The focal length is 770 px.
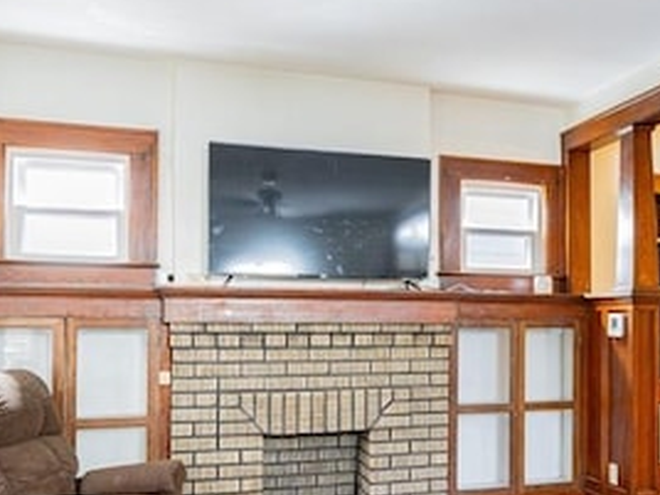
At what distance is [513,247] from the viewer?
478cm

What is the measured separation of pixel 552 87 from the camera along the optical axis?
14.9ft

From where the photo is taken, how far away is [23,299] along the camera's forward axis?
402 centimetres

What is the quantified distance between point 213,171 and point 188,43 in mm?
638

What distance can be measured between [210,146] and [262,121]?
319 mm

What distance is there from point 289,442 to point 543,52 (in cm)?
251

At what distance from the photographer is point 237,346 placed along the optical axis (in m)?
4.03

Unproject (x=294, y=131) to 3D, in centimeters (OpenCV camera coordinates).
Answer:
(-17, -63, 444)

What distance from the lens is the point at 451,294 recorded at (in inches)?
166

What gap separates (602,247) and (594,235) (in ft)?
0.32

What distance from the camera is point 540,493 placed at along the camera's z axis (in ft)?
14.5

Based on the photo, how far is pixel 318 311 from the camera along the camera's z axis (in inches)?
159

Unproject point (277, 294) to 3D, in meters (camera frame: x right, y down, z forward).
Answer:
(-0.25, 0.25, 3.99)

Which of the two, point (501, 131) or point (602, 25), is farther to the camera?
point (501, 131)

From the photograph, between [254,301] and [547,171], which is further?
[547,171]

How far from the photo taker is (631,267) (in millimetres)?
4144

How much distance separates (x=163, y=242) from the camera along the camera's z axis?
4303 mm

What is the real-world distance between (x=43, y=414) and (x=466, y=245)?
2497 millimetres

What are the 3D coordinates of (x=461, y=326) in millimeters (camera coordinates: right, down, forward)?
(792, 468, 4469)

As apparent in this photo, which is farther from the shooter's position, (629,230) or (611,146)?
(611,146)

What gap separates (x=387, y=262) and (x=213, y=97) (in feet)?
4.21
